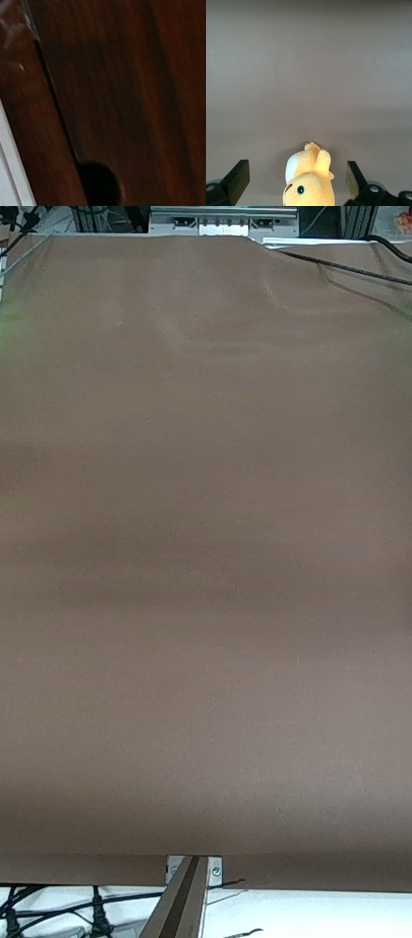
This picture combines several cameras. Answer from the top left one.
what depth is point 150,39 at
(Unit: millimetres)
249 mm
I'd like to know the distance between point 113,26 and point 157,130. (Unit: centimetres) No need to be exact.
7 cm
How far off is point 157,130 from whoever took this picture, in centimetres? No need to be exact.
26 cm
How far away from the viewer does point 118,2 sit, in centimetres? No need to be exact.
24 cm
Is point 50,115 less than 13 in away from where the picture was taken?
yes
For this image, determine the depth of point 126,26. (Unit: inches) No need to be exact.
10 in
